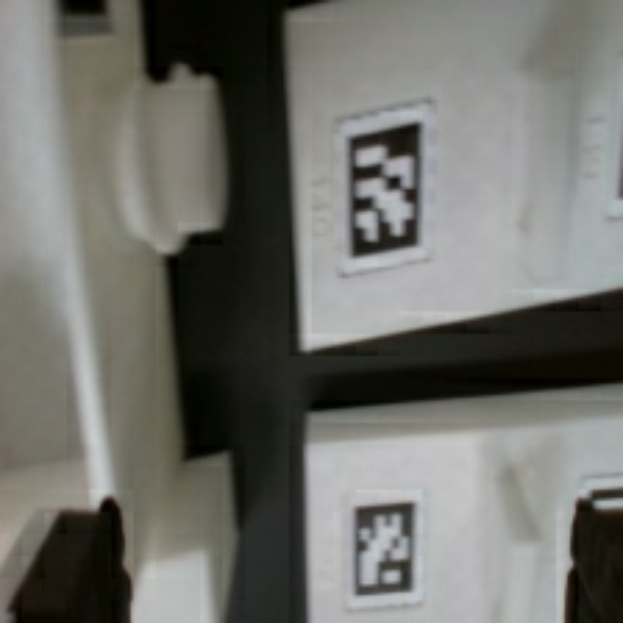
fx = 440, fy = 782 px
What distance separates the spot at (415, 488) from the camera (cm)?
14.2 cm
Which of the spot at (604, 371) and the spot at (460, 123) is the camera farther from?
the spot at (604, 371)
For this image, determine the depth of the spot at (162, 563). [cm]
12.6 cm
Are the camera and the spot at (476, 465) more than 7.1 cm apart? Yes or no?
yes
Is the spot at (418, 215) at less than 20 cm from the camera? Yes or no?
yes
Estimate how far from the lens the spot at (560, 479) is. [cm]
14.1 cm
